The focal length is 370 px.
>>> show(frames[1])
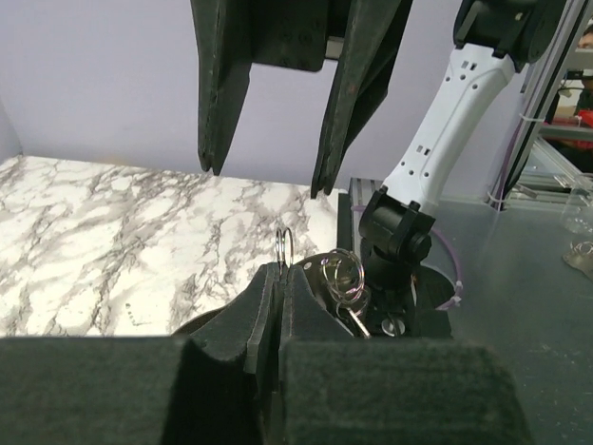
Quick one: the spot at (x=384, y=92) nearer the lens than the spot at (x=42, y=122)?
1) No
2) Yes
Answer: 2) Yes
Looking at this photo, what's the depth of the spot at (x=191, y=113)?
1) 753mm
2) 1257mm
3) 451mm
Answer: 1) 753mm
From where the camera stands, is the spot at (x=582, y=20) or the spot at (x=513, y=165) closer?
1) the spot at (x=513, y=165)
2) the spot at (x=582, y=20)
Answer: 2) the spot at (x=582, y=20)
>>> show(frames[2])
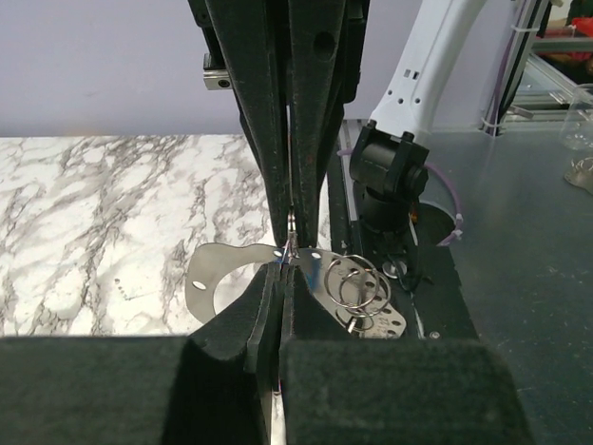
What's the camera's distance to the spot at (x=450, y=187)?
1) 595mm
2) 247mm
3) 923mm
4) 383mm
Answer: 1) 595mm
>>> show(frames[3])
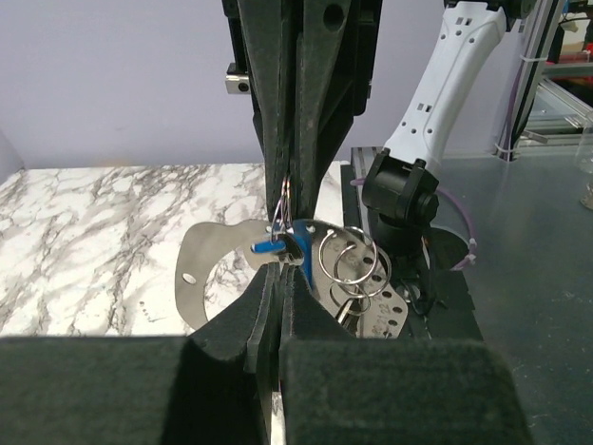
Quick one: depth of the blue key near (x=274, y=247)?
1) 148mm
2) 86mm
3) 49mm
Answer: 1) 148mm
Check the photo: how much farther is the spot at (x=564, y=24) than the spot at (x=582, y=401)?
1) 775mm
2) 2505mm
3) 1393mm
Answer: 1) 775mm
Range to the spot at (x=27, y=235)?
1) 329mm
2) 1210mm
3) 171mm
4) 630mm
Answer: 4) 630mm
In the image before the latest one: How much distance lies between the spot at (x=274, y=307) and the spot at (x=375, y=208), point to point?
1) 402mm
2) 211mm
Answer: 1) 402mm
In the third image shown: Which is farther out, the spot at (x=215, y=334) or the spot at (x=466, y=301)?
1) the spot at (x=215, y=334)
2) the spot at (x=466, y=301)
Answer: 2) the spot at (x=466, y=301)
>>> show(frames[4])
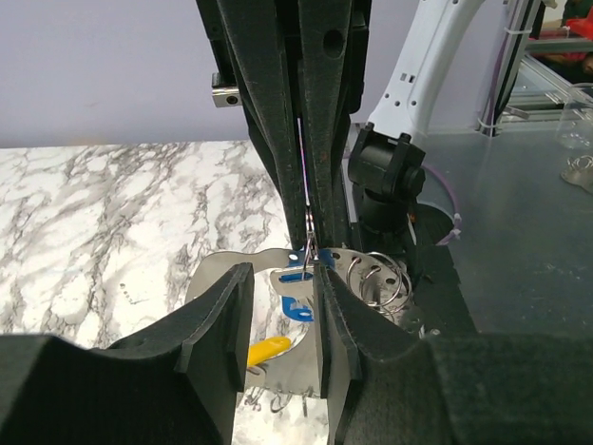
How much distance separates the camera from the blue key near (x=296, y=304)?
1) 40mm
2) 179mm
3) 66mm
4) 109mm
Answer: 2) 179mm
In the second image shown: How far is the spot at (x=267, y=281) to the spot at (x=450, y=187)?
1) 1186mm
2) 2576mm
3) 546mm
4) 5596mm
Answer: 3) 546mm
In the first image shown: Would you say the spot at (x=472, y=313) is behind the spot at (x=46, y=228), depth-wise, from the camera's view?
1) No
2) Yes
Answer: 1) No
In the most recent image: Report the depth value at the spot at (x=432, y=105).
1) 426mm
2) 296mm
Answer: 1) 426mm
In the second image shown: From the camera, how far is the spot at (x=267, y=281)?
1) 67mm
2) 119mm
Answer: 2) 119mm
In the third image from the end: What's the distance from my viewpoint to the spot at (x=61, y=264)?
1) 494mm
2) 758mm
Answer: 1) 494mm
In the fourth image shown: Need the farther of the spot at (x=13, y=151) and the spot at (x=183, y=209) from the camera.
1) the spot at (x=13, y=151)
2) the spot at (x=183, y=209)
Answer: 1) the spot at (x=13, y=151)
